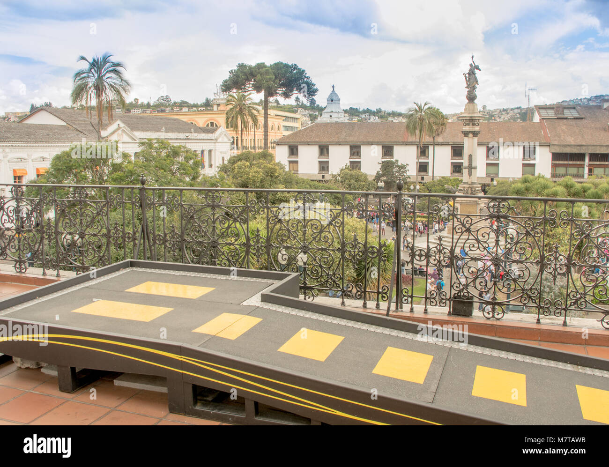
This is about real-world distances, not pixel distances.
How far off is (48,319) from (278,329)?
1.73m

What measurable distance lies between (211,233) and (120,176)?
18.2 m

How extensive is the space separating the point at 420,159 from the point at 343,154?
352 inches

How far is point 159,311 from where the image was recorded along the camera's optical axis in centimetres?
374

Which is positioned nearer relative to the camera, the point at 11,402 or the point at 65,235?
the point at 11,402

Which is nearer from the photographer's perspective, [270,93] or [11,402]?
[11,402]

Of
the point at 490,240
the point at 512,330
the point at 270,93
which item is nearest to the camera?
the point at 512,330

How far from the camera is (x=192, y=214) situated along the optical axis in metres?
5.42

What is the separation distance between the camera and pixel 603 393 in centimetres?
283

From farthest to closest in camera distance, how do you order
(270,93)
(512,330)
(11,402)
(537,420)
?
(270,93) > (512,330) > (11,402) > (537,420)

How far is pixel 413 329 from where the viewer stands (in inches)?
140

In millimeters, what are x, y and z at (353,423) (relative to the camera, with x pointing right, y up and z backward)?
(270, -1040, -2553)

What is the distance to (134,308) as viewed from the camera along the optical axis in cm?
377

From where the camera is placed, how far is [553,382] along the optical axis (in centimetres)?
295

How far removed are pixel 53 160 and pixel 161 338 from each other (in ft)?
70.9

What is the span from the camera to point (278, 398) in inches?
105

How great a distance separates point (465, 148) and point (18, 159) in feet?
89.5

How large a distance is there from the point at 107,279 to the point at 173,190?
4.63 feet

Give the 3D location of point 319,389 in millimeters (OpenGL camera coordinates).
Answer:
(84, -862, -2588)

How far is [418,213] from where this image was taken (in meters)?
5.19

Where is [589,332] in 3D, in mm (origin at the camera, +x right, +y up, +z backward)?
(2605, -909, -4273)

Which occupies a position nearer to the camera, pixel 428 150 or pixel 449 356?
pixel 449 356

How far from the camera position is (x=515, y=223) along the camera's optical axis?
4.39 m
